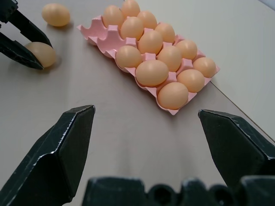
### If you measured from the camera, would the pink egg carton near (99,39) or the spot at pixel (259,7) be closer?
pink egg carton near (99,39)

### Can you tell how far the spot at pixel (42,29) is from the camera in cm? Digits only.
32.3

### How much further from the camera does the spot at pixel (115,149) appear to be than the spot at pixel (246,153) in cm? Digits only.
16.4

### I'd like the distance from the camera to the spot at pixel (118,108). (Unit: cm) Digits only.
26.0

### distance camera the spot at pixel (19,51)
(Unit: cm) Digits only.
22.7

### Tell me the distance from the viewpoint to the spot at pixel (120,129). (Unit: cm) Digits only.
24.3

